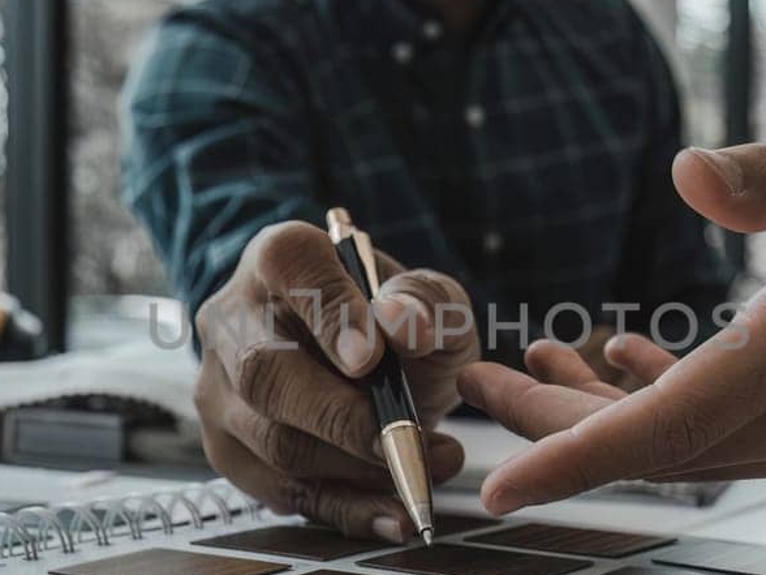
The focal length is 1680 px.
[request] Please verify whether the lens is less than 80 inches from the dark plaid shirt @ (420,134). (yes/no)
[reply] Yes
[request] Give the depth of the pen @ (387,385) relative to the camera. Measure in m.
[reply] ~0.514 metres
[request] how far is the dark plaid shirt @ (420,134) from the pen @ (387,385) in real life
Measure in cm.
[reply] ~56.8 centimetres
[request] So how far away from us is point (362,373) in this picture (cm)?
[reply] ~50.8 centimetres
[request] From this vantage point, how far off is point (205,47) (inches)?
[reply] ~37.7 inches
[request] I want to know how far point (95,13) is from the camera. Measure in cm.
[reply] ~145.0 centimetres
